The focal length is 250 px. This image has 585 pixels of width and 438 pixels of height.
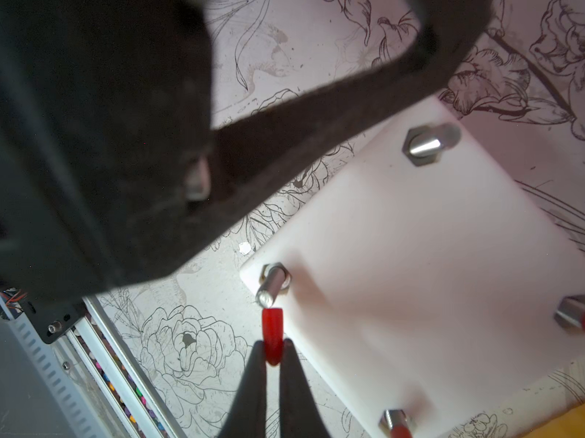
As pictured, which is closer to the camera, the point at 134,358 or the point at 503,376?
the point at 503,376

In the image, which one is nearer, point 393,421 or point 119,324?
point 393,421

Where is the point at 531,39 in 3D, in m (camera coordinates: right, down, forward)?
(0.163, -0.115, 0.182)

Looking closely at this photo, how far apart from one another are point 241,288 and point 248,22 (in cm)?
22.0

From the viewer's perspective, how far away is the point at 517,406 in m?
0.216

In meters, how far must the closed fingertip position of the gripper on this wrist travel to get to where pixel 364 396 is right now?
0.050

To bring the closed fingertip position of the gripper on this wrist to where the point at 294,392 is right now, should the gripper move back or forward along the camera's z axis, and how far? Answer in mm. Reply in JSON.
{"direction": "back", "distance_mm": 27}

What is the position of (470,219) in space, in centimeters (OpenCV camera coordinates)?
(6.6, 0.0, 9.9)

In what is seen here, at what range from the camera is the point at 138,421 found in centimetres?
27.4

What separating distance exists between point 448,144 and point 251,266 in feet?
0.287

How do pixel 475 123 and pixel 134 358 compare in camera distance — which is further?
pixel 134 358

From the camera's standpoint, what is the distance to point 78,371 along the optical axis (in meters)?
0.276

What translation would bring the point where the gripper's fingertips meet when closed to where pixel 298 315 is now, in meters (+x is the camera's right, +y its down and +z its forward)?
(0.010, -0.008, 0.018)

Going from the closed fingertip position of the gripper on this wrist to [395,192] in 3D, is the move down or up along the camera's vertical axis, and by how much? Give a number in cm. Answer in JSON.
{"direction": "up", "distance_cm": 5.9}

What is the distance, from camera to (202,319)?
0.246 meters

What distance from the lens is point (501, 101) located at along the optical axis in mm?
190

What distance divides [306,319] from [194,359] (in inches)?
7.94

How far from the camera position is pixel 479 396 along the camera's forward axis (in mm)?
107

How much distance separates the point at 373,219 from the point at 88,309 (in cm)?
32.6

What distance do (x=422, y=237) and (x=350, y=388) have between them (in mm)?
70

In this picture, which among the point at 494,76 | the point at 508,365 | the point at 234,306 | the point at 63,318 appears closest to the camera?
the point at 508,365

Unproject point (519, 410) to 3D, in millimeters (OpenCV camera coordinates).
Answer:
(179, 142, 216)

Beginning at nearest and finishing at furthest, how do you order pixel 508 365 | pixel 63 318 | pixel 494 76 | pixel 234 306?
pixel 508 365
pixel 494 76
pixel 234 306
pixel 63 318

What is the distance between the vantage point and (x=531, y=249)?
0.320ft

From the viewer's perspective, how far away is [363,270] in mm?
107

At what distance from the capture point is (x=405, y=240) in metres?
0.103

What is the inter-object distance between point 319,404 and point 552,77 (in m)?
0.247
